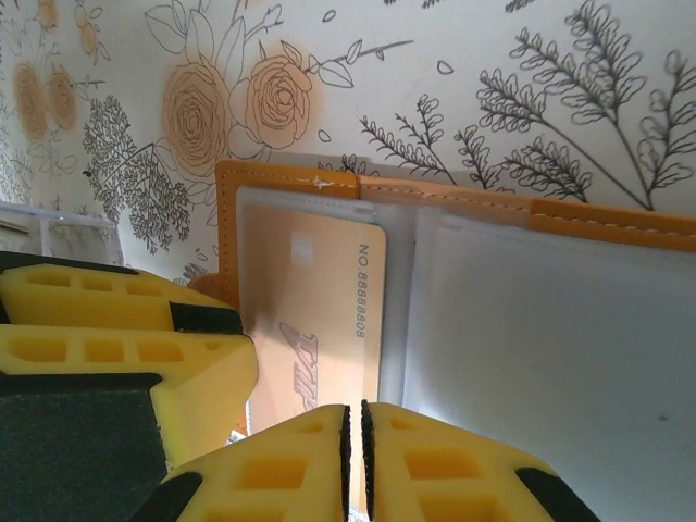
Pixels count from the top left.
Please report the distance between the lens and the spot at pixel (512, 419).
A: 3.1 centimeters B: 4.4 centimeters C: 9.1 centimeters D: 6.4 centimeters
C

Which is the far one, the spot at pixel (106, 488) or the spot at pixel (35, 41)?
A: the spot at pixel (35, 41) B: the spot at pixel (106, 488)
A

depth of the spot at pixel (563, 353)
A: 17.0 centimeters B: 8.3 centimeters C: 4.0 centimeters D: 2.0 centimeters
B

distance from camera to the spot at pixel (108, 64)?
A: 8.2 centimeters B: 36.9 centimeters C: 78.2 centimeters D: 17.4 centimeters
D

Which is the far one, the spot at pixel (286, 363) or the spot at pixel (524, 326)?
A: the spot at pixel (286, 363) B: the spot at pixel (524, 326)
A

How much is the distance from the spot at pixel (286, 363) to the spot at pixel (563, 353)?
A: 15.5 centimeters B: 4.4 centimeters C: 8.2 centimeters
C

